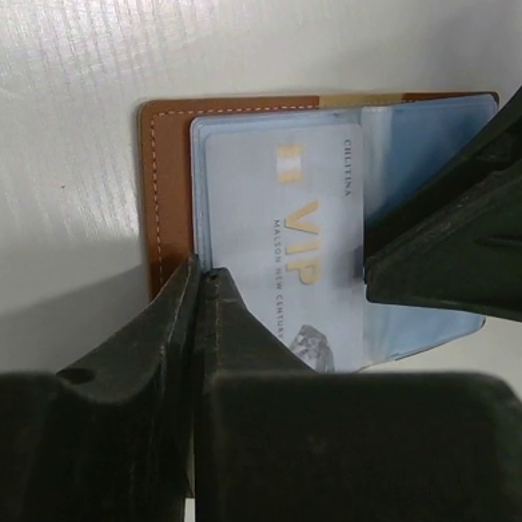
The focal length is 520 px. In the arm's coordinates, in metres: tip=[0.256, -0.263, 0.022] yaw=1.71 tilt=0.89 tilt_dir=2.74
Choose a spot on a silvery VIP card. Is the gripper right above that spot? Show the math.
Silvery VIP card: at (283, 198)
Where the gripper would land: (191, 273)
Offset right in the image ≈ 0.026 m
Offset up in the image ≈ 0.023 m
Image right, in the arm's axes = (cos(yaw), sin(yaw)) = (cos(1.71), sin(1.71)) = (-0.139, 0.990)
Image up, in the arm's axes = (-sin(yaw), cos(yaw)) = (-0.990, -0.139)
Move = offset right * image right + offset up * image up = 0.026 * (-0.139, 0.990) + 0.023 * (-0.990, -0.139) = (-0.026, 0.023) m
New position = tip + move = (0.256, -0.263) + (-0.026, 0.023) = (0.230, -0.240) m
Length of the move = sqrt((-0.026)^2 + 0.023^2) = 0.035 m
Lined up (within 0.02 m)? 0.035 >= 0.02, so no
